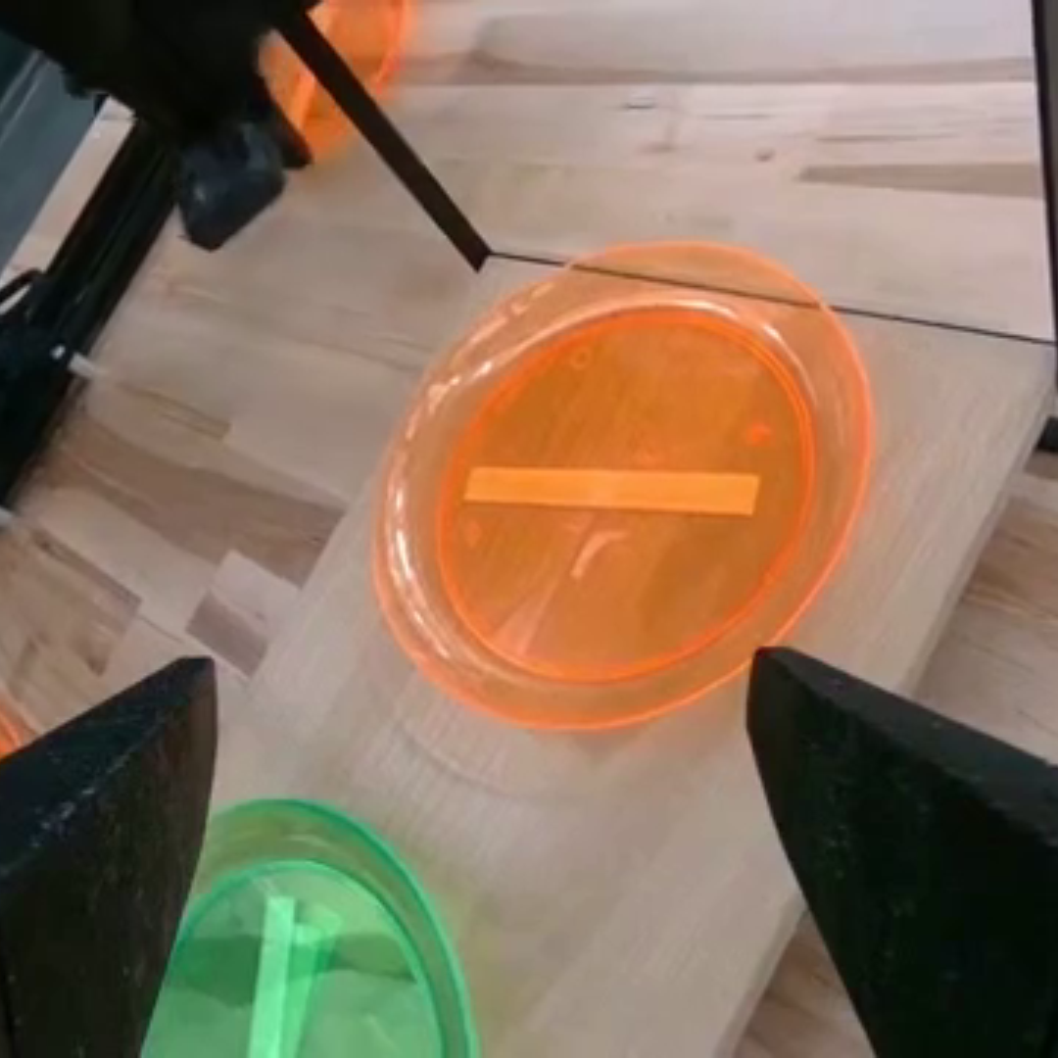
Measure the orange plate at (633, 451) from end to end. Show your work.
True size ≈ 16.3 cm
Opposite edges: (507, 718), (741, 250)
Size in pixels = √((741 − 507)² + (718 − 250)²) = 523 px
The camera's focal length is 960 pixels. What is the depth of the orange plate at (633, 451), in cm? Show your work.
Depth = focal length × true size / size in pixels = 960 × 16.3 / 523 = 29.9 cm
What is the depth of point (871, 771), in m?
0.082
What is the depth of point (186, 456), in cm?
51.2
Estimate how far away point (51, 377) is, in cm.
59.6
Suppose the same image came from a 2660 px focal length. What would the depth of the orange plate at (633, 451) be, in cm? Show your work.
Depth = focal length × true size / size in pixels = 2660 × 16.3 / 523 = 82.9 cm
